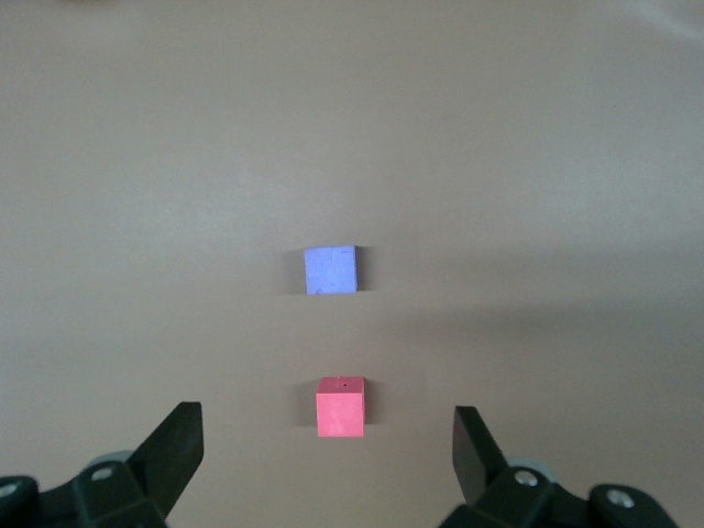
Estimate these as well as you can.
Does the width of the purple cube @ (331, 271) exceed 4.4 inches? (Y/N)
N
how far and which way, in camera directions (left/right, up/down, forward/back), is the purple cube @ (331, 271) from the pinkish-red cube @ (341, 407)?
0.5 inches to the left, 6.9 inches up, 0.7 inches back
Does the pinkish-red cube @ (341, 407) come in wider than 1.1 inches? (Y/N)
Y
